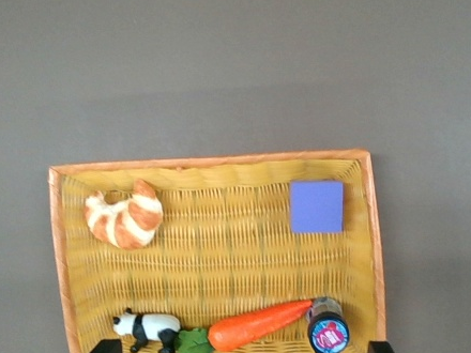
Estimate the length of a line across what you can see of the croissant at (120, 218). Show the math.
Actual size ≈ 9.6 cm
Opposite edges: (89, 228), (161, 207)
Size in pixels = √((161 - 89)² + (228 - 207)²) = 75 px
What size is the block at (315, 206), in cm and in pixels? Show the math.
Actual size ≈ 6.2 cm
Opposite edges: (290, 206), (343, 206)
Size in pixels = 343 - 290 = 53 px
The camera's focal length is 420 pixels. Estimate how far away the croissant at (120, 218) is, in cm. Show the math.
Distance = focal length × actual size / size in pixels = 420 × 9.6 / 75 = 53.8 cm
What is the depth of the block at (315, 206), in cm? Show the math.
Distance = focal length × actual size / size in pixels = 420 × 6.2 / 53 = 49.1 cm
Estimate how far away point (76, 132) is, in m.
0.567
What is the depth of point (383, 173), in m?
0.555
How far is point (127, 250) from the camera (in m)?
0.565
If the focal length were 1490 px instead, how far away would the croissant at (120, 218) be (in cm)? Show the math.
Distance = focal length × actual size / size in pixels = 1490 × 9.6 / 75 = 190.7 cm
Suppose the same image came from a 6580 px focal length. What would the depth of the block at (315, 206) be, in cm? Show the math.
Distance = focal length × actual size / size in pixels = 6580 × 6.2 / 53 = 769.7 cm
